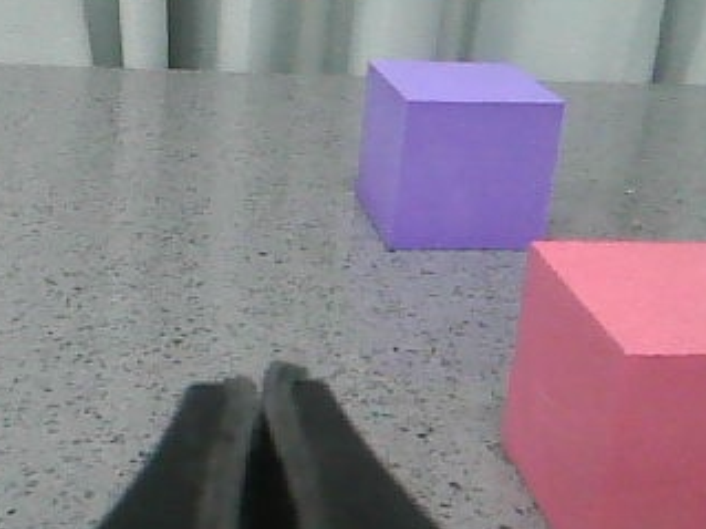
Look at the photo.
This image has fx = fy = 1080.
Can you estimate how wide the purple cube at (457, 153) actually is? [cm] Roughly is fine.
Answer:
The purple cube at (457, 153): about 8 centimeters.
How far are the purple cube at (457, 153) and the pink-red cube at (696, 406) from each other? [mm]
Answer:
About 185 millimeters apart.
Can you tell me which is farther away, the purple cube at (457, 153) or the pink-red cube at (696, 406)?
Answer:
Farther: the purple cube
